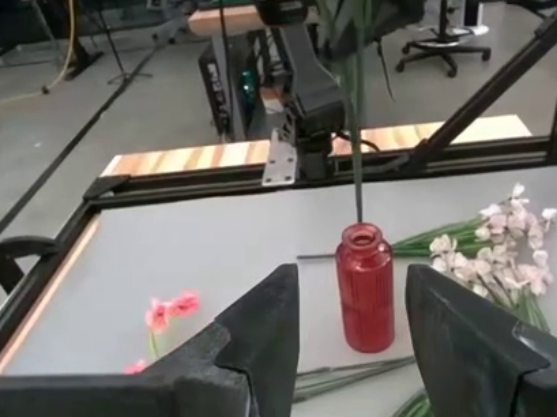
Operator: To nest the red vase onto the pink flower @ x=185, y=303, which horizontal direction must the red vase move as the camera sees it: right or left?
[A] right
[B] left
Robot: [B] left
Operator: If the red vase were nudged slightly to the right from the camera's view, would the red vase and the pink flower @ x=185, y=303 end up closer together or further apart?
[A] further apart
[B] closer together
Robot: [A] further apart
